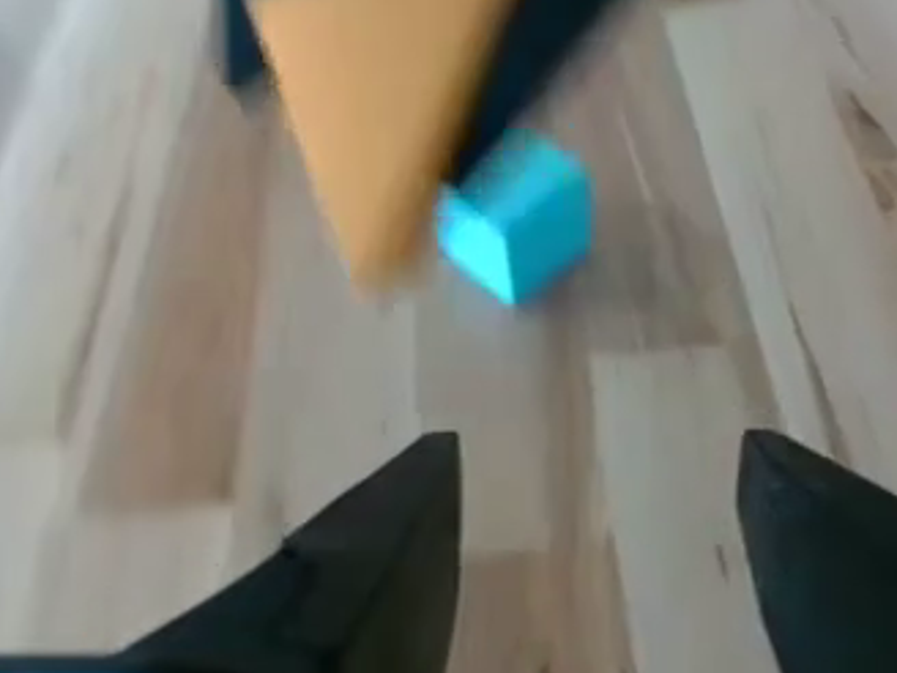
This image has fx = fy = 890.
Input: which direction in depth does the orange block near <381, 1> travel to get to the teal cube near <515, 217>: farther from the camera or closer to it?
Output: farther
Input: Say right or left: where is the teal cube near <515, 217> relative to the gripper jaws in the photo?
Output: left
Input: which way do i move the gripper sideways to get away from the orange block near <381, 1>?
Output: right
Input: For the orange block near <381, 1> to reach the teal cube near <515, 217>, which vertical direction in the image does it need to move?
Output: down
